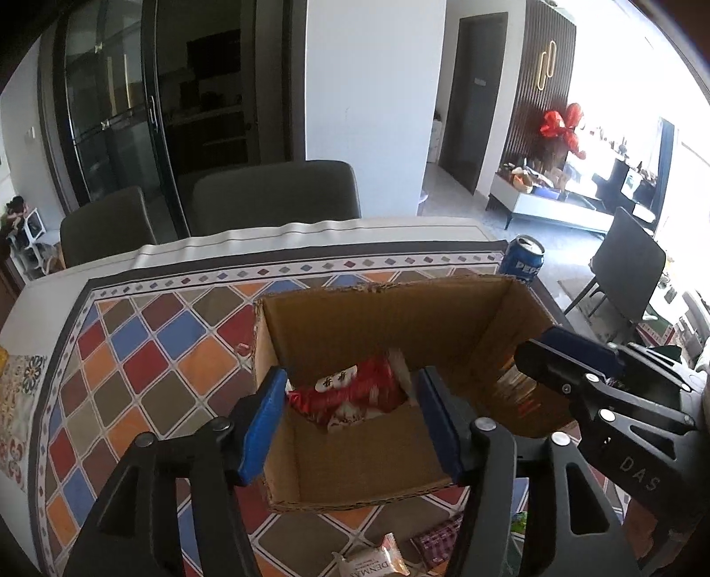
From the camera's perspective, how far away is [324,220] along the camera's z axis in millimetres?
568

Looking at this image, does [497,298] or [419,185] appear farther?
[419,185]

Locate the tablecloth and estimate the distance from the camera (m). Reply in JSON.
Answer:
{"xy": [147, 355], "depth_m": 0.305}

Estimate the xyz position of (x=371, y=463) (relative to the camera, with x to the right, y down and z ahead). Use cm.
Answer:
(2.0, 16.1, 23.7)

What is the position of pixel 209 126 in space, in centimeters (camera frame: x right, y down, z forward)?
(-156.4, -193.4, 224.6)

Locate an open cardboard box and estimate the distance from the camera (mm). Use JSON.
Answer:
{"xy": [400, 320], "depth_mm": 227}

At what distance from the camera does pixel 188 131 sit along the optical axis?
220.6cm

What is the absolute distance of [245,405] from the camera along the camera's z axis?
83mm

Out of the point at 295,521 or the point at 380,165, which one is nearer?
the point at 295,521

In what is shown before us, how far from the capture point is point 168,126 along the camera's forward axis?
2073mm

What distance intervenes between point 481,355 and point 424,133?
47.07 inches

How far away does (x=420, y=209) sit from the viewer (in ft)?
6.01

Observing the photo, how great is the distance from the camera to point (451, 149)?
281.8 centimetres

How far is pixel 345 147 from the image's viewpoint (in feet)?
3.60

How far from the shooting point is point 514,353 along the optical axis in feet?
0.77

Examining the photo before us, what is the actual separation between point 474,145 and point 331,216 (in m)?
2.70

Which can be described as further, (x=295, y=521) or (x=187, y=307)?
(x=187, y=307)

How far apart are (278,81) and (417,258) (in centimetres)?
113.1

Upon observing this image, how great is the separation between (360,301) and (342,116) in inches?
44.13

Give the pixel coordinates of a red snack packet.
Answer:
(351, 391)
